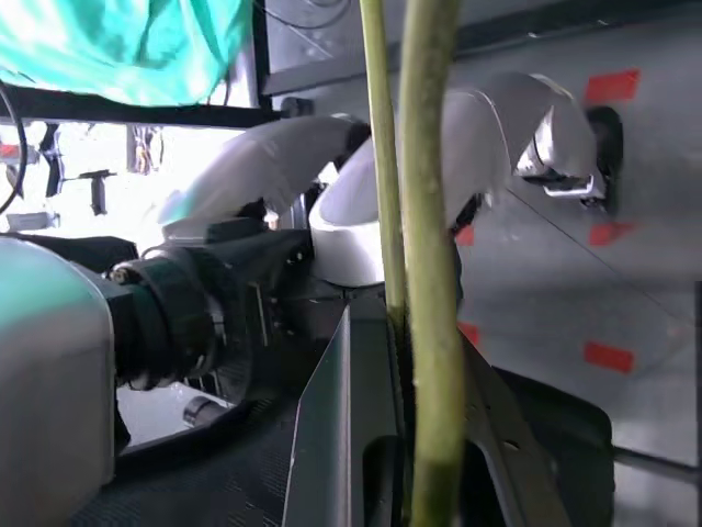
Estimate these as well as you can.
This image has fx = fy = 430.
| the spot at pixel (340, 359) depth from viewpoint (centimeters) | 7 |
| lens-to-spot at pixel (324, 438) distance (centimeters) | 6 |
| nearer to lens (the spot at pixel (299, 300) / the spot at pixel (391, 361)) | spot at pixel (391, 361) |
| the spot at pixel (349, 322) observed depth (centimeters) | 8 |
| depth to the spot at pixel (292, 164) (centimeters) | 47 |
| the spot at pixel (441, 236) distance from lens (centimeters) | 6 |
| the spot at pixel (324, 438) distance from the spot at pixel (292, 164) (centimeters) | 43 |
